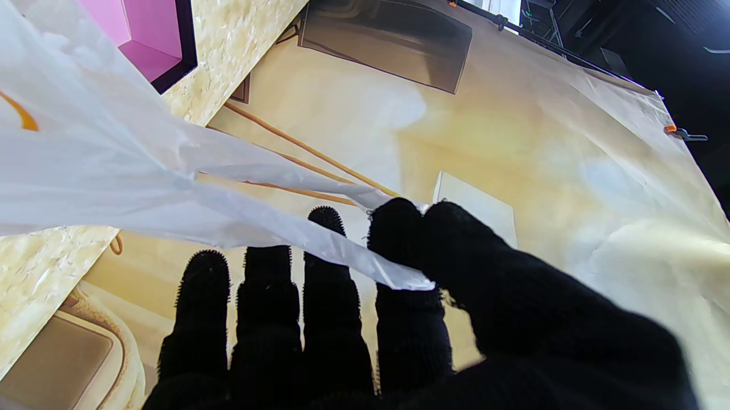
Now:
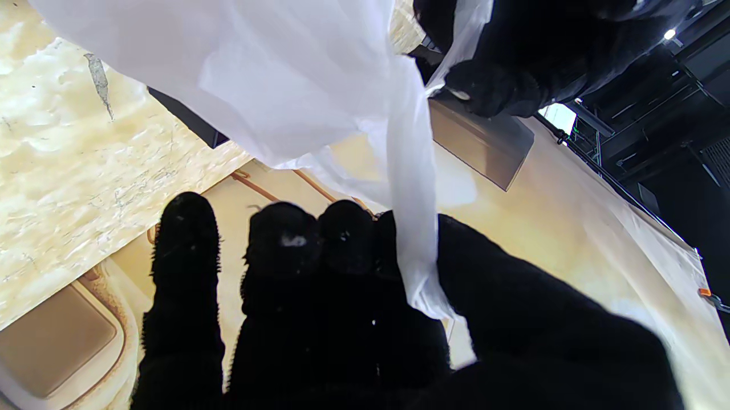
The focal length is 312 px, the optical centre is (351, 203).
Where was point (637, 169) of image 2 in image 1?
[597, 34]
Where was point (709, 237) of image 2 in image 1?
[677, 78]
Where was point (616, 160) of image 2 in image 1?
[575, 32]
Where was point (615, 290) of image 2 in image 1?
[581, 154]
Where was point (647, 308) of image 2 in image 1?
[615, 160]
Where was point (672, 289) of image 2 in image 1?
[637, 136]
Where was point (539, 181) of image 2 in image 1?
[485, 74]
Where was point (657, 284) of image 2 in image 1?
[621, 136]
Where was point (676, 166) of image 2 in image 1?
[633, 18]
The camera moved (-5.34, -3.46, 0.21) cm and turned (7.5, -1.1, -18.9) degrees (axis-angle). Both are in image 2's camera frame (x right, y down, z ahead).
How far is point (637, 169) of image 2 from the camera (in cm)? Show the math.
Same point in image 1: (597, 34)
Lens distortion: small
With the camera's turn undone = (597, 34) rotated by (-7.5, 1.1, 18.9) degrees = (630, 166)
Disparity in x = 630 - 637 = -7 px, too small to triangulate
Depth: about 226.7 cm
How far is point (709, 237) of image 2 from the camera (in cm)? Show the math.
Same point in image 1: (677, 78)
Lens distortion: too large to triangulate
Depth: about 176.9 cm
